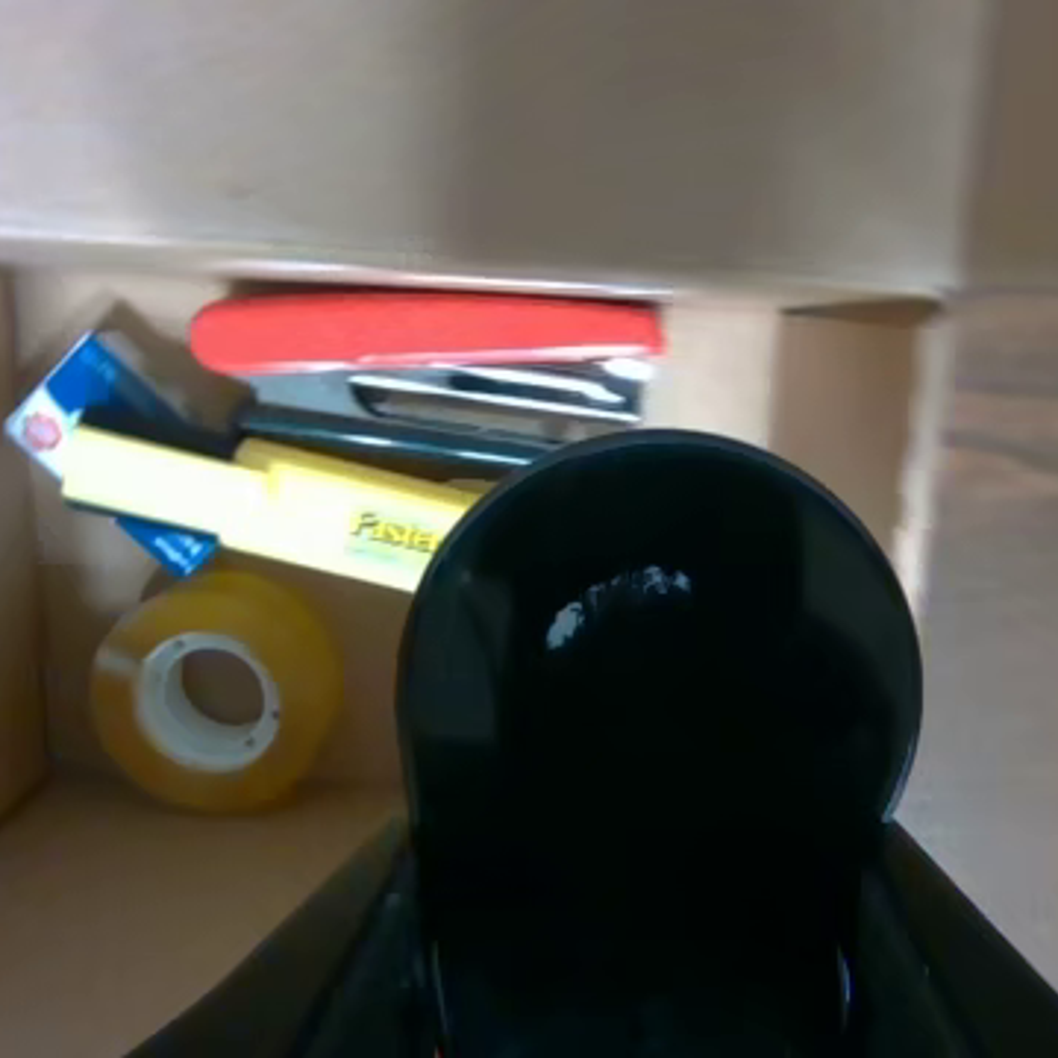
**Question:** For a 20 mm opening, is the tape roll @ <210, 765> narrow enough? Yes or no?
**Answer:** No

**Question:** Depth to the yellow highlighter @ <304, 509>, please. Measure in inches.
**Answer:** 8

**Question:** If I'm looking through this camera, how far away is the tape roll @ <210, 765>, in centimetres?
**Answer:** 23

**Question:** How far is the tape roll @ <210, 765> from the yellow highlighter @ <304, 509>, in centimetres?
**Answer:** 7

